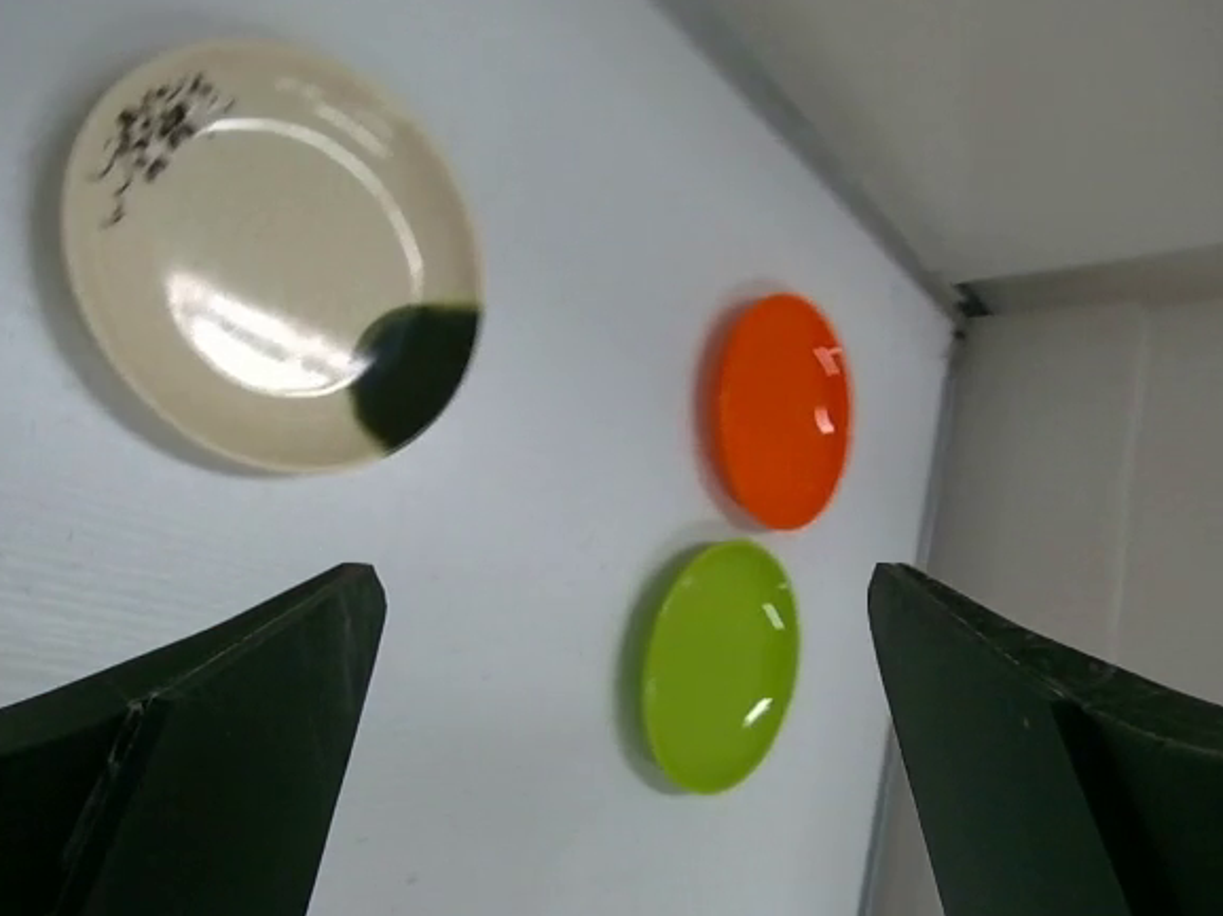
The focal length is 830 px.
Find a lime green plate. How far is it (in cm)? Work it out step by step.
Pixel: (720, 663)
Edges: (705, 793), (736, 543)
Size in the image = √((736 − 705)² + (793 − 543)²) = 252 px
Actual size ≈ 15.0 cm
Distance from the camera = focal length × actual size / size in the image = 830 × 15.0 / 252 = 49.4 cm
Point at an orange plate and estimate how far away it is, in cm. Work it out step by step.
Pixel: (781, 383)
Edges: (780, 295), (780, 527)
Size in the image = 527 − 295 = 232 px
Actual size ≈ 15.1 cm
Distance from the camera = focal length × actual size / size in the image = 830 × 15.1 / 232 = 54.0 cm
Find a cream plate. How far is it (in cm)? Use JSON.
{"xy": [274, 254], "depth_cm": 30.7}
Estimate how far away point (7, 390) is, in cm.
25.2
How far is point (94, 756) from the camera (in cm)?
7.5
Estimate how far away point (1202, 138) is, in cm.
50.5
